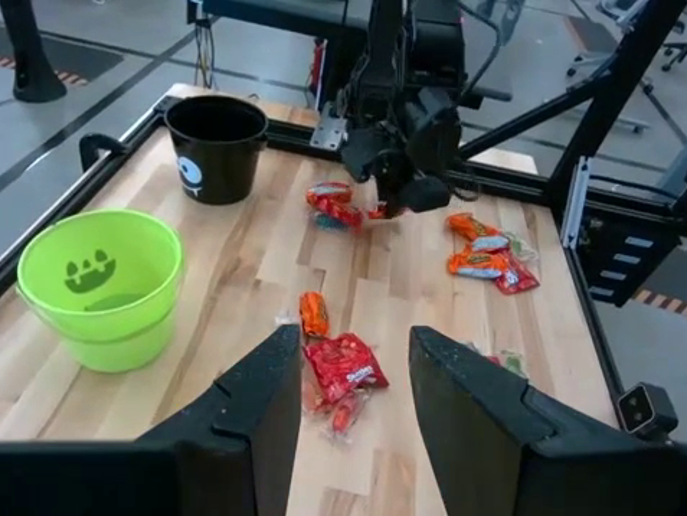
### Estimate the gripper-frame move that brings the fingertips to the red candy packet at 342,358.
1.8 centimetres to the right, 21.8 centimetres down and 35.2 centimetres forward

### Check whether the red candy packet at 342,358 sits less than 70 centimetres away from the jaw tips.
Yep

